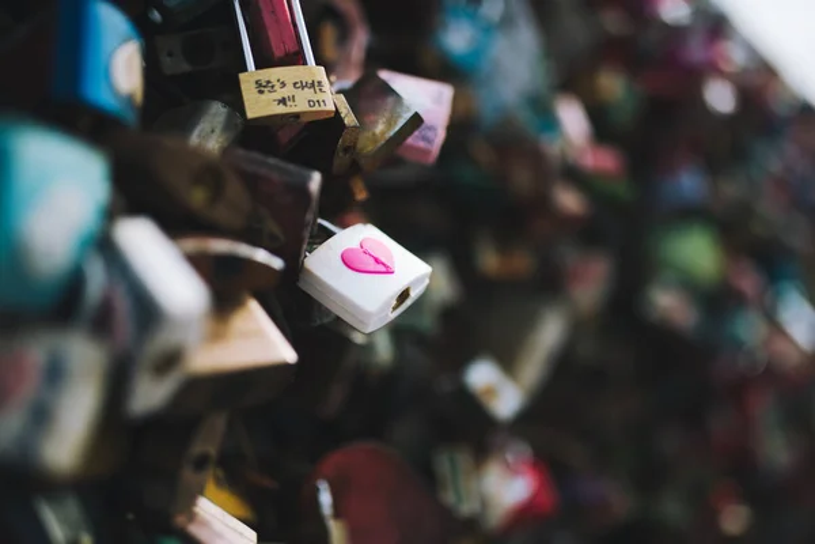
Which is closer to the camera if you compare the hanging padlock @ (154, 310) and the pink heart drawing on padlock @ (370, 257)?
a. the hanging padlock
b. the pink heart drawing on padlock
a.

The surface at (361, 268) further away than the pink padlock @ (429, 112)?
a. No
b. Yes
a.

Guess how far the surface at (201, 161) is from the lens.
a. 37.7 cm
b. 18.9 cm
a.

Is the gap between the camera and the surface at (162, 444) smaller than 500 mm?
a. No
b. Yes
b.

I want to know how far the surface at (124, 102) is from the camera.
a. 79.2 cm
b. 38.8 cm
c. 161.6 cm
b.

